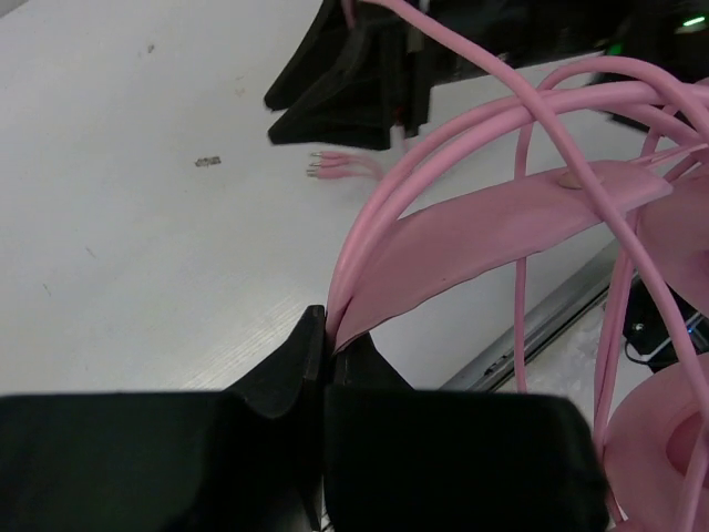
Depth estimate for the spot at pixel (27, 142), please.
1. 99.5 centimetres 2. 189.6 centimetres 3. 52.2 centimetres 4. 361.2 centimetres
3

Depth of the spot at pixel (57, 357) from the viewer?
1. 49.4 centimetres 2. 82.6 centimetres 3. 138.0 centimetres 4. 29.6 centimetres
1

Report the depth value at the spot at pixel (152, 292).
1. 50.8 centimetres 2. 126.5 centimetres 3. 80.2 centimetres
1

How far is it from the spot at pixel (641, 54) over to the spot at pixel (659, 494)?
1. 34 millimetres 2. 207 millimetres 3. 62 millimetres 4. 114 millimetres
2

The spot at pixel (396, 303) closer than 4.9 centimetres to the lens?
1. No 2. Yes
1

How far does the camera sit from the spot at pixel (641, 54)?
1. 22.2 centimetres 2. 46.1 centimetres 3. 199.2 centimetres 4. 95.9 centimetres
1

